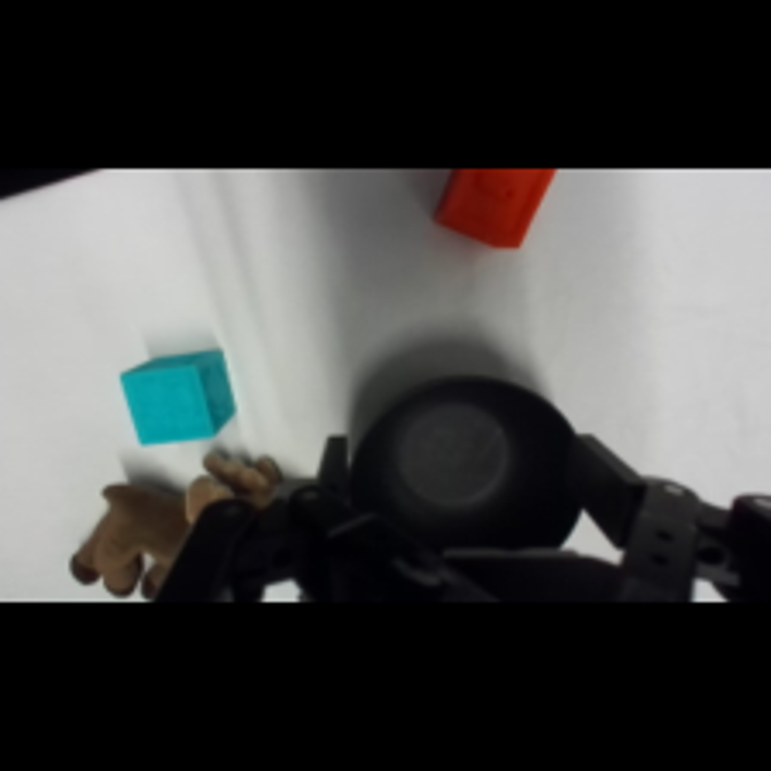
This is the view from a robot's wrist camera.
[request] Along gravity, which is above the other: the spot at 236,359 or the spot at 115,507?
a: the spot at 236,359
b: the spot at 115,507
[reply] b
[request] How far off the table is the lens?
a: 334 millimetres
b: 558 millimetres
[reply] a
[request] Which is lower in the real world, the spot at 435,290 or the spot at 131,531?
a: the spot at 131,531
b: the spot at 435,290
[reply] b
